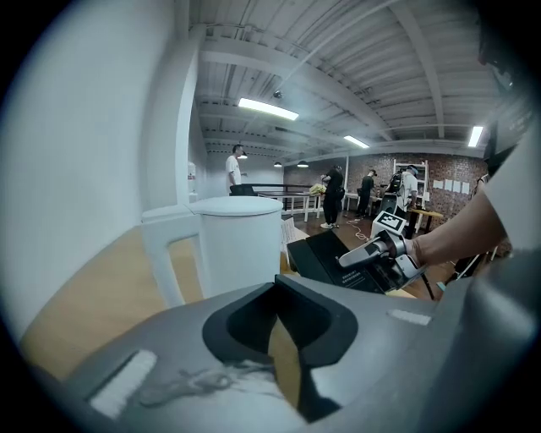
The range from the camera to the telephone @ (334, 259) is 0.22m.
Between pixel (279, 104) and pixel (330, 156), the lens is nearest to pixel (279, 104).
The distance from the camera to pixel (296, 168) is 5.88m.
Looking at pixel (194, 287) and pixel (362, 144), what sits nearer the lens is pixel (194, 287).
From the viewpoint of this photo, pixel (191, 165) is 1.53m away.
